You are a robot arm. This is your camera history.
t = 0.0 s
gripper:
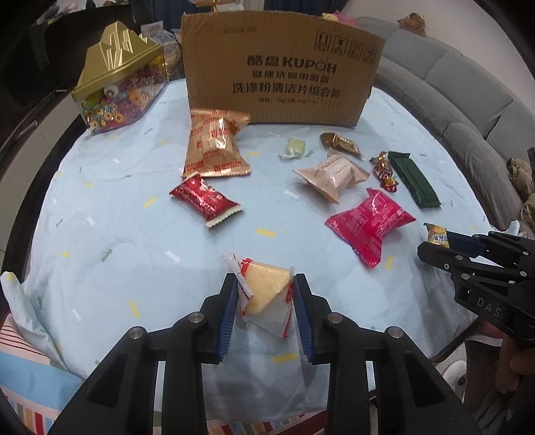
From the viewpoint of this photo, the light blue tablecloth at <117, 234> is 15 centimetres away.
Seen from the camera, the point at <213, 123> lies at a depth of 18 centimetres.
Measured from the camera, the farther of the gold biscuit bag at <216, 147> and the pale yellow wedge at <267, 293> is the gold biscuit bag.
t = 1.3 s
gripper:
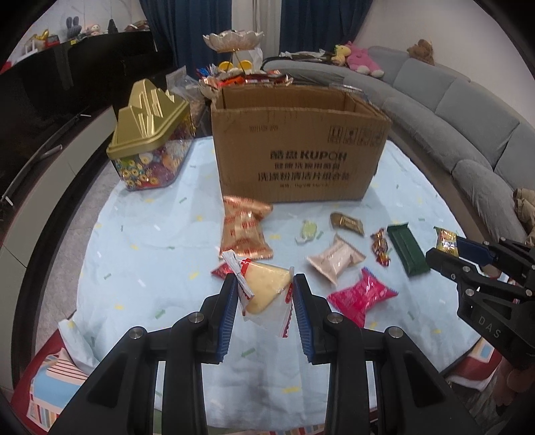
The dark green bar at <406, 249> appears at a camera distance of 25 centimetres.
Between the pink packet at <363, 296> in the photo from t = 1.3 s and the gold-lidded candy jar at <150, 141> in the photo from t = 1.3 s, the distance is 36 centimetres.
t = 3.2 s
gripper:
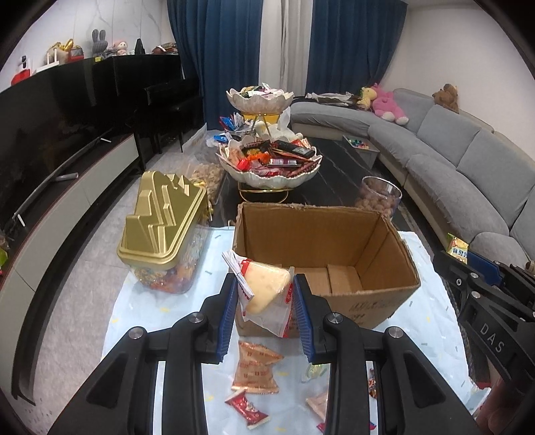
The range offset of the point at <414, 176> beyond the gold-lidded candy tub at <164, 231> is 71 centimetres.
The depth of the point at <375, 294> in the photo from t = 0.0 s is 14 centimetres.
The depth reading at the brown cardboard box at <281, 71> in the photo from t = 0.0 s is 18 centimetres.
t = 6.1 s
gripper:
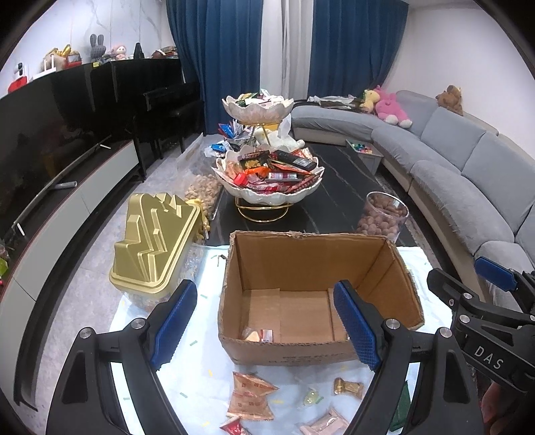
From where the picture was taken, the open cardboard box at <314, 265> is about 31 centimetres away.
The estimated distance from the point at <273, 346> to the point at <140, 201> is 26 centimetres.
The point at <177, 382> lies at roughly 23 centimetres from the camera.
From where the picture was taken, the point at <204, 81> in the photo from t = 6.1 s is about 194 centimetres away.
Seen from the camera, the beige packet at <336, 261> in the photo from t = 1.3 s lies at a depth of 23 centimetres.
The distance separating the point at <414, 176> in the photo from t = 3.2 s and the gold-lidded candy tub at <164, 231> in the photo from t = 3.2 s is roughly 133 centimetres.
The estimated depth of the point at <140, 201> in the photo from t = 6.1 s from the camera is 27 centimetres.
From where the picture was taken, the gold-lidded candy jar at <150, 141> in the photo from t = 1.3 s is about 27 centimetres away.
